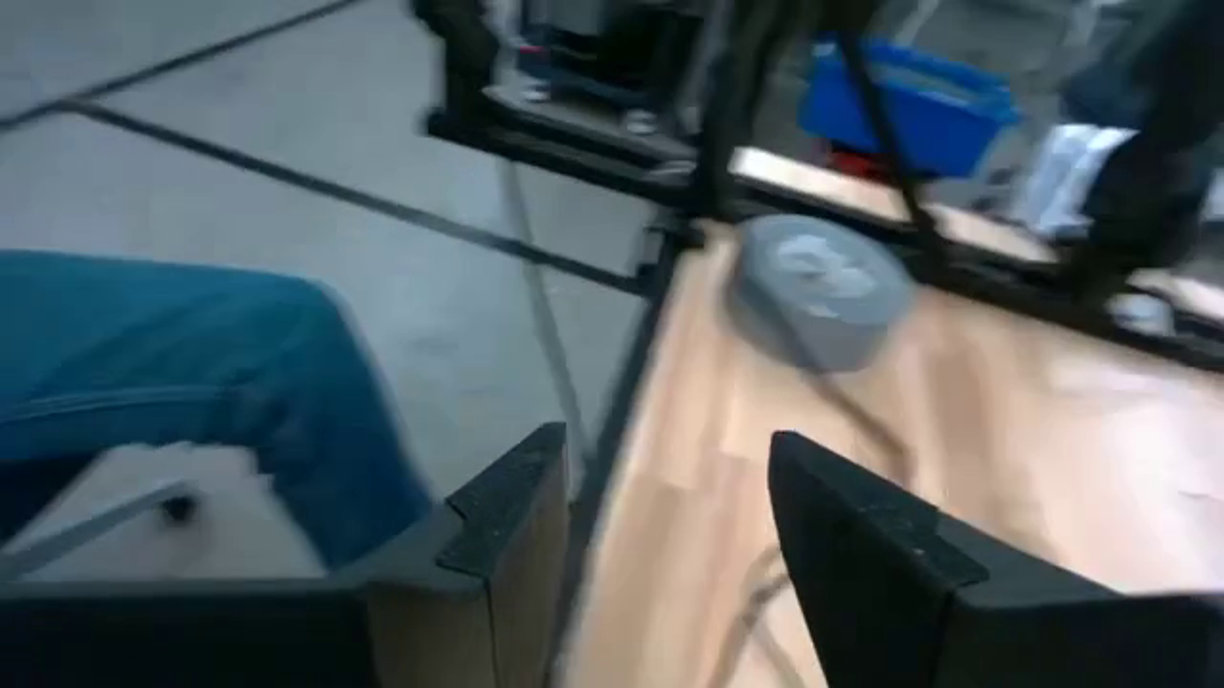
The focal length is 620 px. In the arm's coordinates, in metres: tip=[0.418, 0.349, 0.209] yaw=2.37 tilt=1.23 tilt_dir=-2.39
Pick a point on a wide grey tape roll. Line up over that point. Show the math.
Wide grey tape roll: pixel (806, 293)
Spot straight below the gripper: below the picture
Offset right in the picture: about 0.145 m
Offset up in the picture: about 0.287 m
Picture right, in the arm's axes = (cos(yaw), sin(yaw)) = (cos(2.37), sin(2.37)) = (-0.717, 0.697)
Picture up, in the arm's axes = (-sin(yaw), cos(yaw)) = (-0.697, -0.717)
Move = offset right * picture right + offset up * picture up = 0.145 * (-0.717, 0.697) + 0.287 * (-0.697, -0.717) = (-0.304, -0.105) m
New position = tip + move = (0.418, 0.349) + (-0.304, -0.105) = (0.114, 0.244) m
Distance to move = sqrt((-0.304)^2 + (-0.105)^2) = 0.322 m
Lined up before moving (within 0.02 m)? 0.322 >= 0.02, so no
